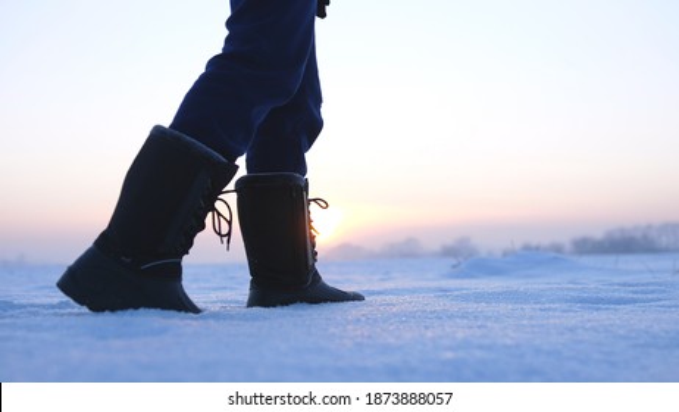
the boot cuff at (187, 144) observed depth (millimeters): 1766
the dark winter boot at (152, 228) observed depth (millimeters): 1764
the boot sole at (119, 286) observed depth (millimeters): 1747
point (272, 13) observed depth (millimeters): 1880
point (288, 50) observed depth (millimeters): 1902
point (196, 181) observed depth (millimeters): 1783
